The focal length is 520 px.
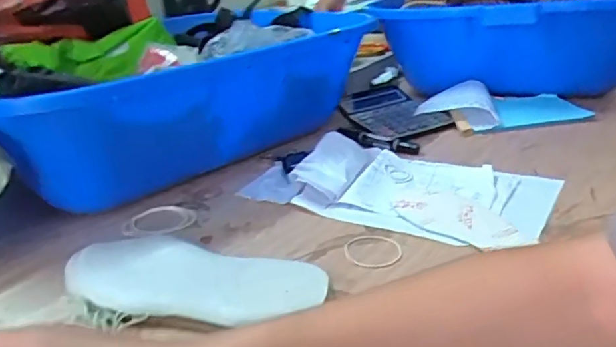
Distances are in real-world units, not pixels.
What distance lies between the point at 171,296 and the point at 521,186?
39.6 cm

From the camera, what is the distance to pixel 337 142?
2.243ft

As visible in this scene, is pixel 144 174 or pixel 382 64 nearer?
pixel 144 174

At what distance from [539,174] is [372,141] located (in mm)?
222

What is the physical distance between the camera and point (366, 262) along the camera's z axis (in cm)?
48.2

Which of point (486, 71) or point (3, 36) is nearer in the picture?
point (3, 36)

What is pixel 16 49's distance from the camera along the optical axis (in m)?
0.700

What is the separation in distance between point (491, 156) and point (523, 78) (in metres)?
0.241

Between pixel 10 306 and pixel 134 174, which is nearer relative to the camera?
pixel 10 306

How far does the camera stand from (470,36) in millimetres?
797

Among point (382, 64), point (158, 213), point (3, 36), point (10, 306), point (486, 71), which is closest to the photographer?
point (10, 306)

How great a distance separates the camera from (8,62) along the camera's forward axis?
2.314 feet

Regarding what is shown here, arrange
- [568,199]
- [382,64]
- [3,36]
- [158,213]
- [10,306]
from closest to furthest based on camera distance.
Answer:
[10,306] → [568,199] → [158,213] → [3,36] → [382,64]

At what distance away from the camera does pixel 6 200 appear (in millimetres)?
591

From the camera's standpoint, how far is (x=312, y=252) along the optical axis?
0.508 meters

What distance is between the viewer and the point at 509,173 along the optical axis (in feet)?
2.031

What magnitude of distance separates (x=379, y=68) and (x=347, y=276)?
0.679 m

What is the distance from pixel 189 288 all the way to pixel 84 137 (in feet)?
0.761

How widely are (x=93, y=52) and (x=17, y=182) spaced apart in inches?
10.29

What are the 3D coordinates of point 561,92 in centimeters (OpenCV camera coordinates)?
(41.2, -13.2, 84.6)

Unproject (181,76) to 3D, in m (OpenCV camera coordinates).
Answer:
(-0.133, -0.102, 0.553)

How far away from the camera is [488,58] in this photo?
0.827 m

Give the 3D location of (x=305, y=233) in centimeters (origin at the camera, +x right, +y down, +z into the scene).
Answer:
(-0.2, 6.2, 54.5)
